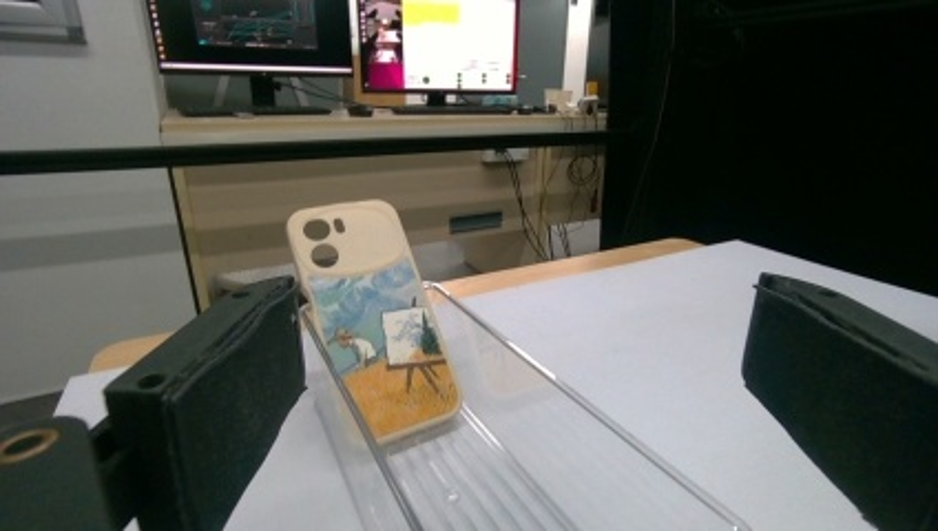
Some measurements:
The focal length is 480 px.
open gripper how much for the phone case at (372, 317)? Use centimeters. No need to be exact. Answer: 8 cm.
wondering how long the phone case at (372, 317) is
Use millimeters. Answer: 166 mm.
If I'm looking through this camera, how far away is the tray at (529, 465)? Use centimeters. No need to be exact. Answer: 28 cm.
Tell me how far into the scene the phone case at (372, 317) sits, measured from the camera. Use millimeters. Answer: 319 mm.
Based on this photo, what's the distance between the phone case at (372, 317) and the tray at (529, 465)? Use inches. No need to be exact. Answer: 5 in.
